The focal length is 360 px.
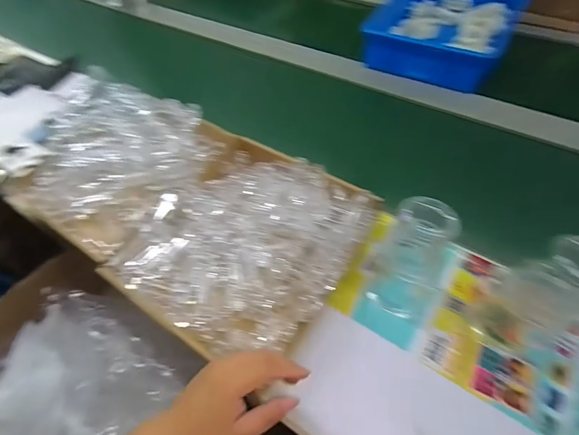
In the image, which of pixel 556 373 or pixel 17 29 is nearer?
pixel 556 373

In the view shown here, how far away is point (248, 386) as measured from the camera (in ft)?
0.982

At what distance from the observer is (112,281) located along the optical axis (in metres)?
0.462

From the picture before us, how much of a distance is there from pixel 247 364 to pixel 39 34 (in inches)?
78.77

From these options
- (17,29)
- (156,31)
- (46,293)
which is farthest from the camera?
(17,29)

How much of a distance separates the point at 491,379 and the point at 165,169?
53.9cm

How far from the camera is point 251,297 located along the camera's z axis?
18.47 inches

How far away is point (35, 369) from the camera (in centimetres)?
57.8

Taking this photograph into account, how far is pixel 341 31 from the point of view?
55.69 inches

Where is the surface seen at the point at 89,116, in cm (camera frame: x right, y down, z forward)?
(-37.4, -18.9, 64.9)

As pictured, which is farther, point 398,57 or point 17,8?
point 17,8

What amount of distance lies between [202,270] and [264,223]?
0.108m

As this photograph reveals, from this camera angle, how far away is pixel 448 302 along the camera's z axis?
1.599 feet

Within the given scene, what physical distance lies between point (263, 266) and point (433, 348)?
239 millimetres

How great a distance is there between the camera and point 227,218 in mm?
515

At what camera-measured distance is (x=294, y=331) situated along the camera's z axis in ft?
1.501

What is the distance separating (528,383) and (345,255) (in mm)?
255

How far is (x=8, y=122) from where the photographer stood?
849 millimetres

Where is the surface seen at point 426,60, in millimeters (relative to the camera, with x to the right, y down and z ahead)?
(314, -362, 840)

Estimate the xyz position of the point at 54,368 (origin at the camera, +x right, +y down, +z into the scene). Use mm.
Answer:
(-397, 255, 581)

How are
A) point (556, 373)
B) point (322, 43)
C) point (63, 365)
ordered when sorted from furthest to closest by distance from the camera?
point (322, 43) > point (63, 365) > point (556, 373)

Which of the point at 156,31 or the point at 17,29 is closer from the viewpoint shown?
the point at 156,31

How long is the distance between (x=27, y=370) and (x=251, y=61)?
0.839 metres
